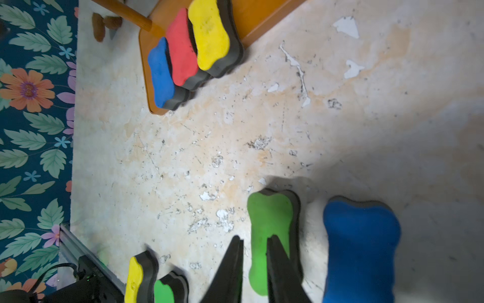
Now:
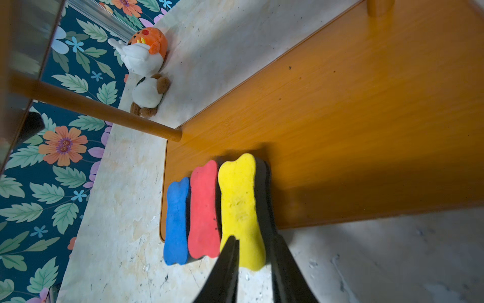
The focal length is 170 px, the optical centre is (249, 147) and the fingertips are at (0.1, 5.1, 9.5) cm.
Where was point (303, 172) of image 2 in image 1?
out of view
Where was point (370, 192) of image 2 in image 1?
out of view
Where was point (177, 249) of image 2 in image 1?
[165, 89]
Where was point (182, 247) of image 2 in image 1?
[169, 84]
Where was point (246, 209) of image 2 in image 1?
[212, 21]
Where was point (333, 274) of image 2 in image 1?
[280, 55]
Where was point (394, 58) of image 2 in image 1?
out of view
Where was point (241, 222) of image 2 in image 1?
[210, 31]
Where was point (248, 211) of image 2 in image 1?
[214, 21]
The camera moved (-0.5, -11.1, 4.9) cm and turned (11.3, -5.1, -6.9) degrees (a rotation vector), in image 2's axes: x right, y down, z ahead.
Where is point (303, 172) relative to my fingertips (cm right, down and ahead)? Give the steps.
Same point in image 1: out of view, so can't triangulate
Depth ~ 12.1 cm
Right of the camera = (x - centre x) * depth / focal length = (303 - 249) * 12.1 / 170 = 3.8 cm
Down from the camera = (y - centre y) * depth / focal length = (172 - 147) * 12.1 / 170 = 1.8 cm
From the fingertips = (right, down, depth) - fingertips = (3.8, 1.8, 12.1) - (0.1, 5.1, 9.5) = (3.7, -3.3, 2.6) cm
Would closing now pinch that exact spot? no
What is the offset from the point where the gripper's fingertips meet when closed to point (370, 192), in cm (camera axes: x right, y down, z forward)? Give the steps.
Same point in image 1: out of view, so can't triangulate
Depth ~ 9.6 cm
Right of the camera ~ 6.9 cm
Down from the camera ~ 2.4 cm
From the fingertips = (right, down, depth) - fingertips = (6.9, 2.4, 9.6) - (0.1, 5.1, 9.5) = (6.8, -2.7, 0.1) cm
Would closing now pinch that exact spot? no
